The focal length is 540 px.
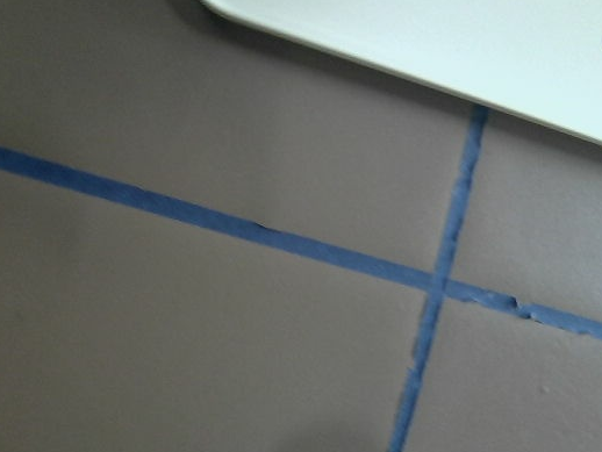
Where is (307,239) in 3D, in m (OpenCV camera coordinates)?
(0.003, 0.007, 0.276)

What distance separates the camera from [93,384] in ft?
0.844

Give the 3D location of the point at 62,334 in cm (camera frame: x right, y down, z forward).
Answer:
(-11.3, 5.1, 25.4)

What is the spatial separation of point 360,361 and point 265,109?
0.139 meters

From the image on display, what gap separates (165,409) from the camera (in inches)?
10.40

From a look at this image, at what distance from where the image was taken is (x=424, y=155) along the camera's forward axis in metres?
0.287

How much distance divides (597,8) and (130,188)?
0.271 metres

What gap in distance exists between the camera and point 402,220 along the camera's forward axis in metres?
0.286

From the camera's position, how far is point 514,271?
0.300 m

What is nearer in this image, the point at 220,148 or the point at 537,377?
the point at 220,148

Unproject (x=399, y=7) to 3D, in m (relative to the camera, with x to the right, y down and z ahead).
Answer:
(0.050, -0.111, 0.280)

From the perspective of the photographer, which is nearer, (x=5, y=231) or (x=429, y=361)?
(x=5, y=231)

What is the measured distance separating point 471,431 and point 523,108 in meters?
0.179

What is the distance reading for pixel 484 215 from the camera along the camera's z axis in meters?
0.295

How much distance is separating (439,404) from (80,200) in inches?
8.43

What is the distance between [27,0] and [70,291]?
13.3 centimetres

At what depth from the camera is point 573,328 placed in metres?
0.308

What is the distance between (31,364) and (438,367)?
206 mm

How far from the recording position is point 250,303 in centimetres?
27.1

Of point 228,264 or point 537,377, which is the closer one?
point 228,264

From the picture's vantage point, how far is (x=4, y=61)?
246 mm
